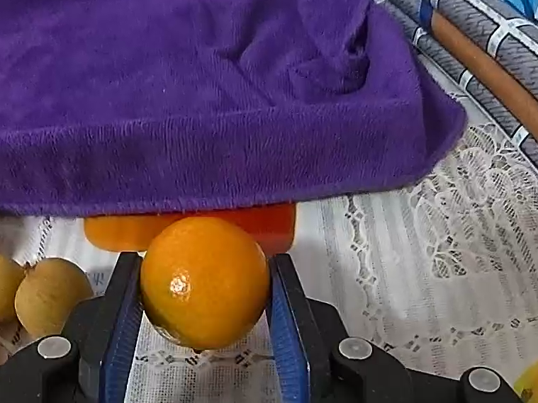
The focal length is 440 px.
From where the picture was taken, the purple towel @ [214, 74] is about 9 in away.
The z-distance from the camera to the orange @ [205, 285] is 4 in.
The real-world distance between the purple towel @ [214, 74] and the orange @ [205, 285] is approximately 5 in.
